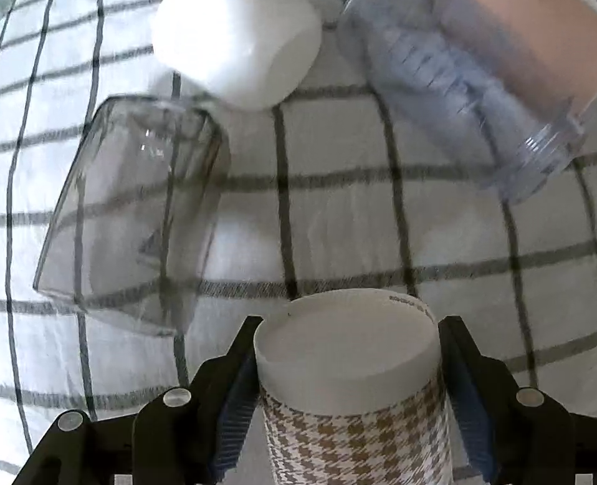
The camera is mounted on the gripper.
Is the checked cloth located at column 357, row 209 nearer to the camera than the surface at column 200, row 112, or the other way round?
Should be the surface at column 200, row 112.
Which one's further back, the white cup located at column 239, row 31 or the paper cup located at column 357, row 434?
the white cup
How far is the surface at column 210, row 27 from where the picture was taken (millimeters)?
146 millimeters from the camera.
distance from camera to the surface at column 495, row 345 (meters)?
About 0.167 meters from the camera.
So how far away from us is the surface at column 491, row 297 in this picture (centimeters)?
Approximately 17.1 centimeters.
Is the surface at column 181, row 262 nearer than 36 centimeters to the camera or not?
Yes.
